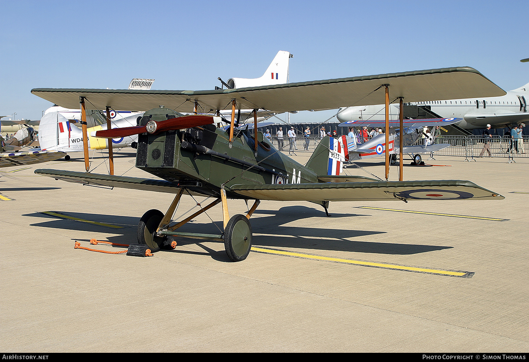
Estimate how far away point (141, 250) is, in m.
6.320
